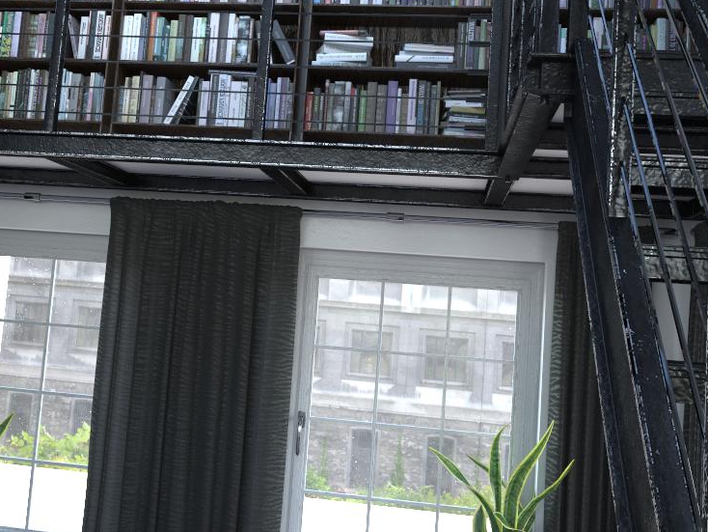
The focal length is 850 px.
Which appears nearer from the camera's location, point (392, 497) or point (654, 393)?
point (654, 393)

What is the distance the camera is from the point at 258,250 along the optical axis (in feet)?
13.0

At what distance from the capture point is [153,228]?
401 centimetres

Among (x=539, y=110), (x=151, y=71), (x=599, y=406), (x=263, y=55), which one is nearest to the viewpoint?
(x=539, y=110)

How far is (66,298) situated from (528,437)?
7.75 feet

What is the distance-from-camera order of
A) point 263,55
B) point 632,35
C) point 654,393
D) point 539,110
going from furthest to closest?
point 263,55, point 539,110, point 632,35, point 654,393

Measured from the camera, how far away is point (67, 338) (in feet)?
14.1

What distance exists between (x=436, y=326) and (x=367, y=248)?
50 centimetres

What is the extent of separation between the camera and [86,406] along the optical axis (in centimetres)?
426

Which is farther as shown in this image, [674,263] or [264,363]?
[264,363]

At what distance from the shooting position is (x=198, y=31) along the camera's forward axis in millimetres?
3891

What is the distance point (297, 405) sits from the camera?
4.14 m

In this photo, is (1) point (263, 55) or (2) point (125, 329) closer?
(1) point (263, 55)

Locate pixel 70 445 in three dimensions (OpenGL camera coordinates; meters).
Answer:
(-1.42, -0.90, -4.26)

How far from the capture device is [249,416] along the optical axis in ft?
13.0

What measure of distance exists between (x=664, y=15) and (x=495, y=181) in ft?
4.02

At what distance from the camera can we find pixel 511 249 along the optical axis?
395cm

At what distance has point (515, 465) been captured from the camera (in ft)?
13.2

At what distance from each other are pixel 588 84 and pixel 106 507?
123 inches

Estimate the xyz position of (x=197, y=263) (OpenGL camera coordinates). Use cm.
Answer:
(-73, 1, -398)

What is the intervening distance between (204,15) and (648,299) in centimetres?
336

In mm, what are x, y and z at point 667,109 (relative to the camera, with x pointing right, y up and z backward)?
(629, 315, -1741)

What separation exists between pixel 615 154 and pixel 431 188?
2.56m
